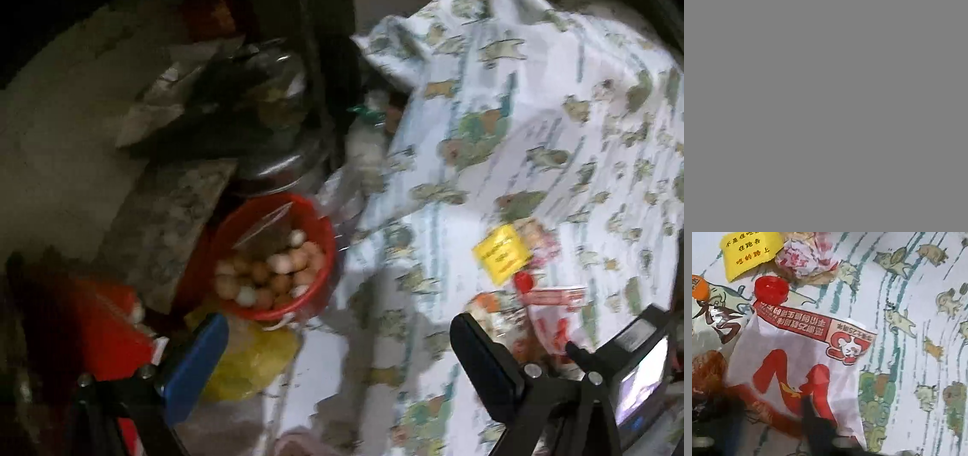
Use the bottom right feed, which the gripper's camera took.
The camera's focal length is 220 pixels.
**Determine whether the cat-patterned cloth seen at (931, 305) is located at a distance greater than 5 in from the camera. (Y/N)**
Y

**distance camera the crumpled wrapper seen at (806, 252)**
About 0.163 m from the camera.

